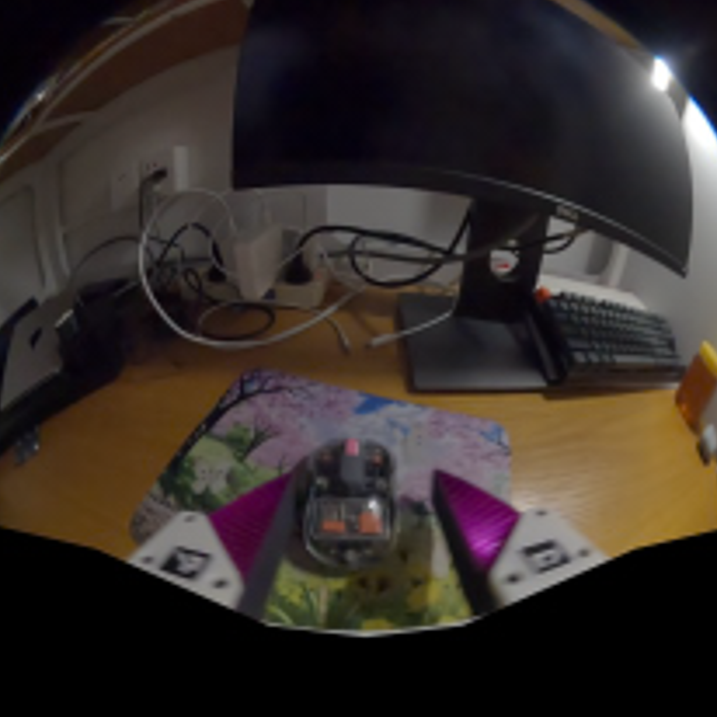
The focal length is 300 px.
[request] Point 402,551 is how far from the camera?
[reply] 16.6 cm
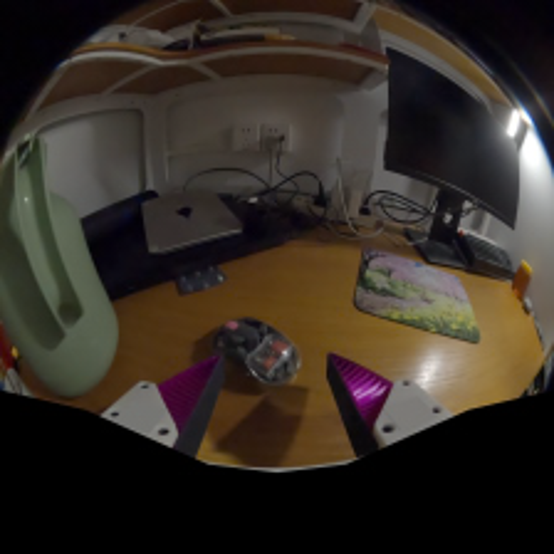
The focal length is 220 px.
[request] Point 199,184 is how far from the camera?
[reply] 65.0 cm
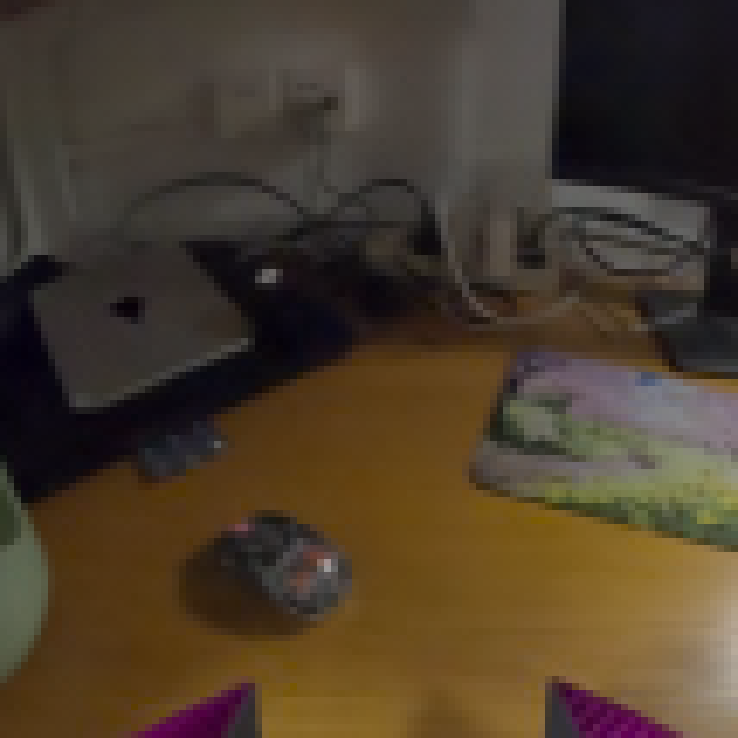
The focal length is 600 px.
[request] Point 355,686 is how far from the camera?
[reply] 30.9 cm
